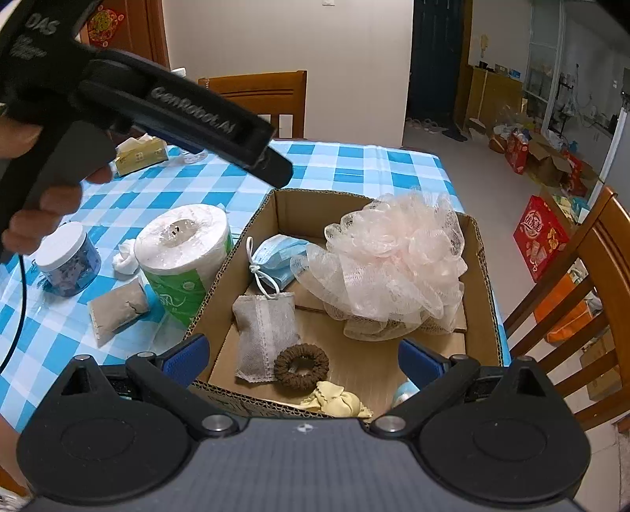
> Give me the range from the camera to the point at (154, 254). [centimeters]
25.3
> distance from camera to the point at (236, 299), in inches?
11.7
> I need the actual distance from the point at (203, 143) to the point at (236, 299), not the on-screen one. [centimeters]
20.6
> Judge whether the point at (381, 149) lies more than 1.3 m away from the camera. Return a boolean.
false
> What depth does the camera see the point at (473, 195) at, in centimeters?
190.9
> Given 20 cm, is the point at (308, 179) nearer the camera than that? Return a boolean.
false
